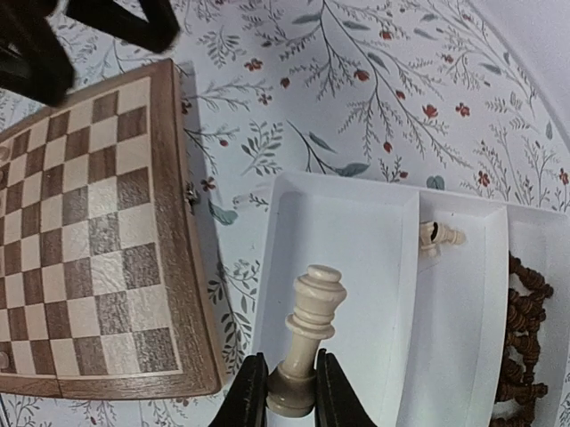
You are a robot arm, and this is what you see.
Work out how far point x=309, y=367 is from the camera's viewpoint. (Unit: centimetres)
9
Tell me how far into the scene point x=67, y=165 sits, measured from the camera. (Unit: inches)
9
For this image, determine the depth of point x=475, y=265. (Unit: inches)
8
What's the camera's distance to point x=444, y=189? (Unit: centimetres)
23
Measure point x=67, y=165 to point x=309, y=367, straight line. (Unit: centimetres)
26
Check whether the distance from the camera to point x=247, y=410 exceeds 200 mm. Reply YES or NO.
NO
